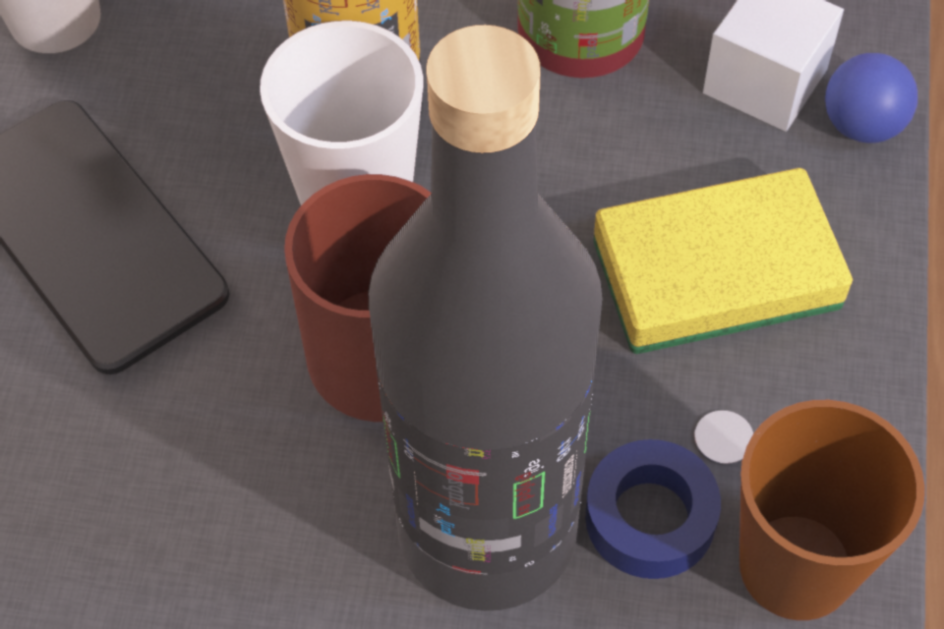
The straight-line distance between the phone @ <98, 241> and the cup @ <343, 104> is 131 millimetres.
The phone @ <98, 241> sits 756 millimetres from the camera.
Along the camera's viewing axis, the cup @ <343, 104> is 742 millimetres out.
